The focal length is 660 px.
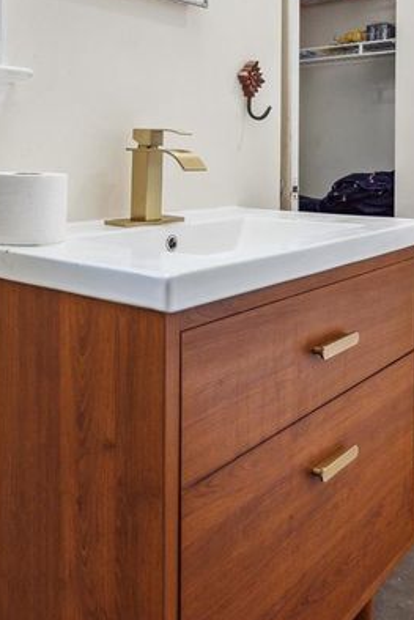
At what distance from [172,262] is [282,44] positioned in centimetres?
115

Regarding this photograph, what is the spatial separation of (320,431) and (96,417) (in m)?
0.35

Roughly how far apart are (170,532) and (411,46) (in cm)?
182

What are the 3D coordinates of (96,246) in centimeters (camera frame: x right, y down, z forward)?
(-15, -9, 89)

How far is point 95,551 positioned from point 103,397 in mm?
187

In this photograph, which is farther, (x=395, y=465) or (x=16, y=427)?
(x=395, y=465)

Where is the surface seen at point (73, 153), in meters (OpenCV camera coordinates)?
(-0.23, -0.27, 1.13)

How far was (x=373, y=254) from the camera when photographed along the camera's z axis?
1022 millimetres

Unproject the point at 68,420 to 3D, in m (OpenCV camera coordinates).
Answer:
(-0.16, 0.13, 0.78)

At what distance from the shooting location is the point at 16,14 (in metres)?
1.01

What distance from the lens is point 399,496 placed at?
3.94ft

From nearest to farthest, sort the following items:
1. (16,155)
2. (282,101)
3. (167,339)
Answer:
(167,339)
(16,155)
(282,101)

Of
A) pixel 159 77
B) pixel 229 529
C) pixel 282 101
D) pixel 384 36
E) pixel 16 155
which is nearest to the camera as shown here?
pixel 229 529

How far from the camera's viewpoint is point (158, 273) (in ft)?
2.16

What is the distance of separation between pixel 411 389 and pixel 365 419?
7.9 inches

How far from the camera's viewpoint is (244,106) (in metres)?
1.52

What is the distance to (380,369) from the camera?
109 cm

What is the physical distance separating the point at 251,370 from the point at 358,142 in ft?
6.23

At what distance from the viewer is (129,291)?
67 cm

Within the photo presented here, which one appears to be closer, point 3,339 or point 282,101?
point 3,339

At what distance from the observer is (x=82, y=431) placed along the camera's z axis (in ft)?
2.50

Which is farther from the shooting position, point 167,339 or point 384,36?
point 384,36

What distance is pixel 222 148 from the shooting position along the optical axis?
4.84 feet
